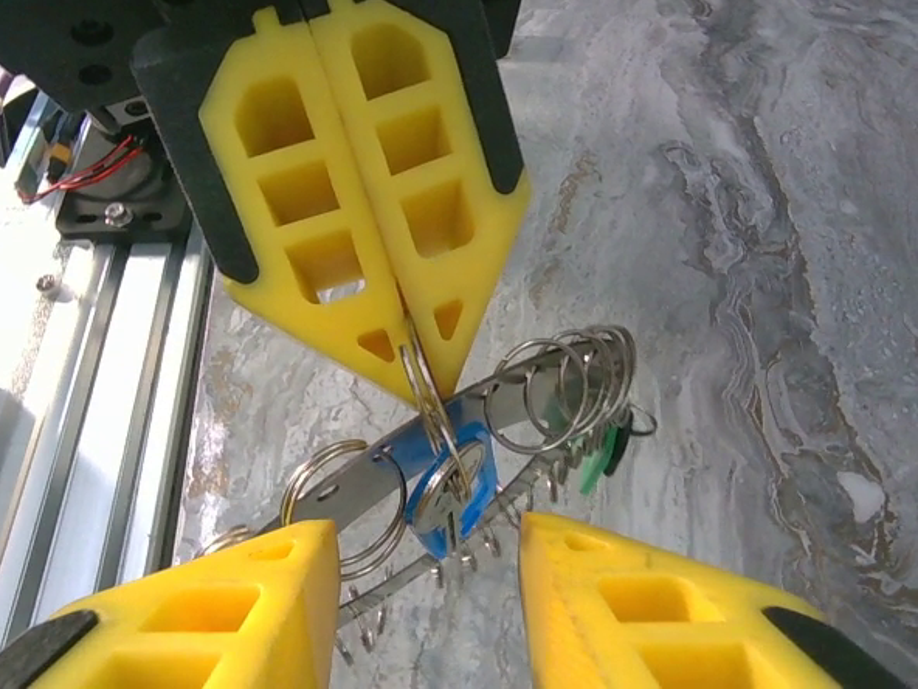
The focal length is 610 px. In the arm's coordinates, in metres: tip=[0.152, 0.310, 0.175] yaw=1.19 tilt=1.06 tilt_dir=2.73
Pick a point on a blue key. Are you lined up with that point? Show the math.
Blue key: pixel (445, 494)
Spot straight below the gripper: (409, 662)
Gap right in the picture: about 0.005 m
Gap up in the picture: about 0.015 m
Picture right, in the arm's axes = (cos(yaw), sin(yaw)) = (cos(1.19), sin(1.19)) = (0.372, 0.928)
Picture up, in the arm's axes = (-sin(yaw), cos(yaw)) = (-0.928, 0.372)
Move = gap right * picture right + gap up * picture up = 0.005 * (0.372, 0.928) + 0.015 * (-0.928, 0.372) = (-0.012, 0.010) m
New position = tip + move = (0.152, 0.310) + (-0.012, 0.010) = (0.140, 0.320) m
Length of the move = sqrt((-0.012)^2 + 0.010^2) = 0.016 m
Lined up (within 0.02 m)? 0.016 < 0.02, so yes
